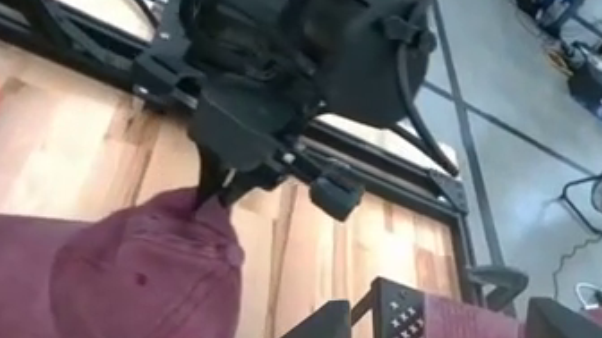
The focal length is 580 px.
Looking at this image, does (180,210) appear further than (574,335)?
Yes

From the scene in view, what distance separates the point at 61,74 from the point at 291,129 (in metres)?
0.345

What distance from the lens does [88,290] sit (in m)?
0.420

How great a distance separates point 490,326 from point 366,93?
182 mm

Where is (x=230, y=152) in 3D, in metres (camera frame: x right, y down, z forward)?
(-0.042, -0.009, 0.376)

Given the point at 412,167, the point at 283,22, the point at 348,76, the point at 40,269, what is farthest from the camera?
the point at 412,167

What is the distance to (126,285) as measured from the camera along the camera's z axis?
16.42 inches

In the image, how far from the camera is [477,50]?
381.6 cm

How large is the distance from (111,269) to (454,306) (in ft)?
0.794

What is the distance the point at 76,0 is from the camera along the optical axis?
0.710 m

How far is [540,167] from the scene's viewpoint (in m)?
3.112

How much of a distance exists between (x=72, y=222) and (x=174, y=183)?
0.438ft

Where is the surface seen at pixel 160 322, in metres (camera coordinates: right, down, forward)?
(-0.094, 0.105, 0.404)

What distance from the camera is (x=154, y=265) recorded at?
0.421 m

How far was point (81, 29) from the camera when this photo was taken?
0.663 metres

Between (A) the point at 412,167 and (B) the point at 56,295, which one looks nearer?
(B) the point at 56,295

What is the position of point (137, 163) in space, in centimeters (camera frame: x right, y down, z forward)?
(-15.4, -0.3, 59.3)

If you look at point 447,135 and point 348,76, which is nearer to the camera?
point 348,76

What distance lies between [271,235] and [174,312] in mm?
212

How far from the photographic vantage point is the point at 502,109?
11.086 feet

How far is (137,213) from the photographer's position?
453 mm

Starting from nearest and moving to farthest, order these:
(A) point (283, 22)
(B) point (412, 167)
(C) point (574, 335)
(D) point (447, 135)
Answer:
(C) point (574, 335) < (A) point (283, 22) < (B) point (412, 167) < (D) point (447, 135)

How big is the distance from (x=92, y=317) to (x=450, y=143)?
8.414 ft
